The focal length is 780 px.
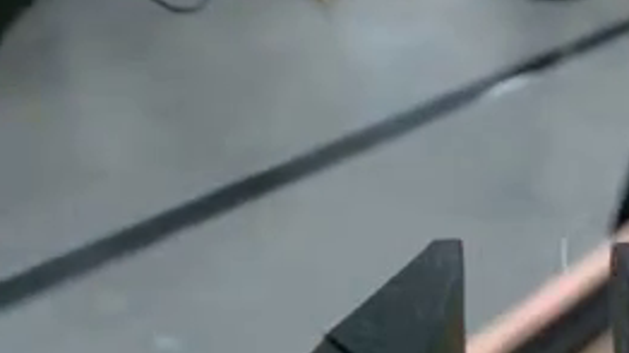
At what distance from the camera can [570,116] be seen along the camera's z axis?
197.4 cm

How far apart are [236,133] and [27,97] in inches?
21.62

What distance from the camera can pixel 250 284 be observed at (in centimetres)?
157.4

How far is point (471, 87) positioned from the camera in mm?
2096

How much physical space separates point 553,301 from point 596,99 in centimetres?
177.9

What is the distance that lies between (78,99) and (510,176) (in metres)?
1.104

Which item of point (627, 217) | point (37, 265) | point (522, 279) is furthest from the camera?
point (37, 265)

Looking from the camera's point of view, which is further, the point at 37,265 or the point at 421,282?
the point at 37,265

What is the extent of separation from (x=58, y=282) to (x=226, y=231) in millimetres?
323

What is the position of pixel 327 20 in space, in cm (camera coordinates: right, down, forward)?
(4.7, -48.0, 240.7)

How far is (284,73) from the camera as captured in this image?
2.178 m

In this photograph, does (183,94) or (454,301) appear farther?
(183,94)

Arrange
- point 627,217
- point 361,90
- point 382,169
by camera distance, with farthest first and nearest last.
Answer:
point 361,90 > point 382,169 > point 627,217

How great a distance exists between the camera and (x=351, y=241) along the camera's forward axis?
1653 mm

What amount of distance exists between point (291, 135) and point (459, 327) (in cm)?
187.7

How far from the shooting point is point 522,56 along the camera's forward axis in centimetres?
221.4

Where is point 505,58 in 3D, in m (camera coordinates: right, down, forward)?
(0.556, -0.344, 2.205)

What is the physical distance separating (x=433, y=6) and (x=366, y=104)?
0.605m

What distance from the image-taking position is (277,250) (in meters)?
1.648

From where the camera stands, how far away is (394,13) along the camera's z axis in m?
2.445

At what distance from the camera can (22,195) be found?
71.55 inches

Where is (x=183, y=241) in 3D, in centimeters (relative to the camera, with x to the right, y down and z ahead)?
(-25.6, 13.0, 168.5)

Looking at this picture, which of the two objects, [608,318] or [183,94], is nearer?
[608,318]
